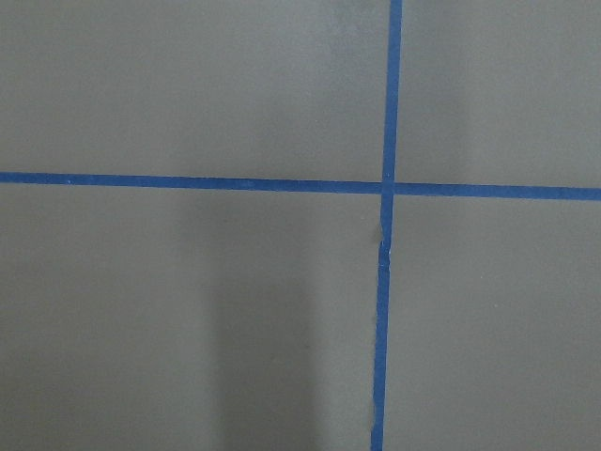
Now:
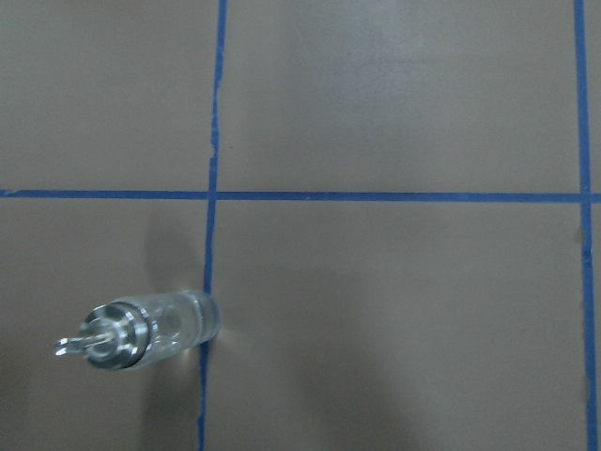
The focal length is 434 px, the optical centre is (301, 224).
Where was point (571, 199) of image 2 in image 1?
[371, 189]
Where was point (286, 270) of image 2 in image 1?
[45, 268]
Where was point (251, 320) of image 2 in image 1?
[6, 327]
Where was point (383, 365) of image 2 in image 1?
[151, 381]
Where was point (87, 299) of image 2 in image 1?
out of view
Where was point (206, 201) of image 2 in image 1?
out of view
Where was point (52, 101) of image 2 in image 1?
out of view
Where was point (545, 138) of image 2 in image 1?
[345, 112]
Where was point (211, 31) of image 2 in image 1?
out of view
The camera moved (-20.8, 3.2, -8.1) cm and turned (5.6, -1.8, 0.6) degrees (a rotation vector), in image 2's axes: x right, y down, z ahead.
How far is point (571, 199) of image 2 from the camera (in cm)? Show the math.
Same point in image 1: (371, 189)
Lens distortion: small
Without the rotation = (371, 189) rotated by (-5.6, 1.8, -0.6) degrees = (385, 231)
Disparity in x = 385 - 571 = -186 px
Pixels from centre = 385 - 301 = 84 px
Depth = (focal length * move right - pixels from centre * move ahead) / disparity = (434 * (-20.8) - 84 * (-8.1)) / (-186) = (-9027.2 - (-680.4)) / (-186) = -8346.8 / (-186) = 44.9 cm
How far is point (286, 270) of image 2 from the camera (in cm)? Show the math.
Same point in image 1: (45, 268)
Lens distortion: small
Without the rotation = (45, 268) rotated by (-5.6, 1.8, -0.6) degrees = (60, 313)
Disparity in x = 60 - 286 = -226 px
Pixels from centre = 60 - 301 = -241 px
Depth = (focal length * move right - pixels from centre * move ahead) / disparity = (434 * (-20.8) - (-241) * (-8.1)) / (-226) = (-9027.2 - 1952.1) / (-226) = -10979.3 / (-226) = 48.6 cm
